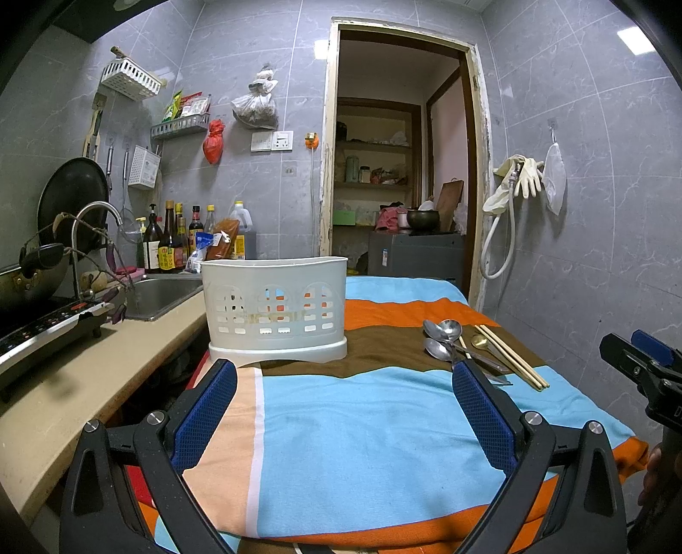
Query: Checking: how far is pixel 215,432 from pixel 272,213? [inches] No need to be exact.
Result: roughly 37 in
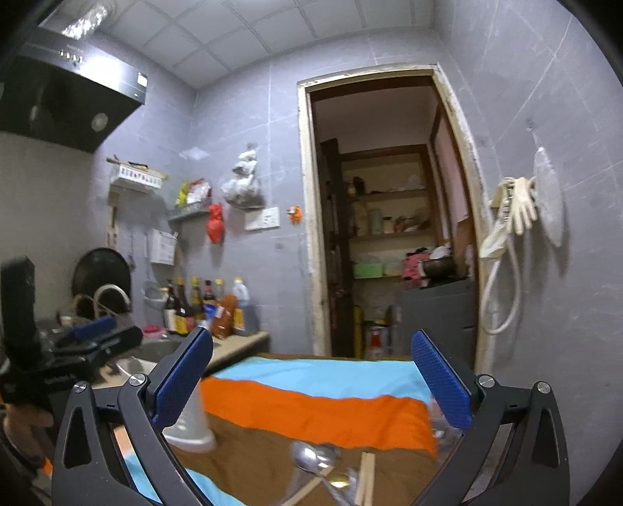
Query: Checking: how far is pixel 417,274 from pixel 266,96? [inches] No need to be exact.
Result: roughly 63 in
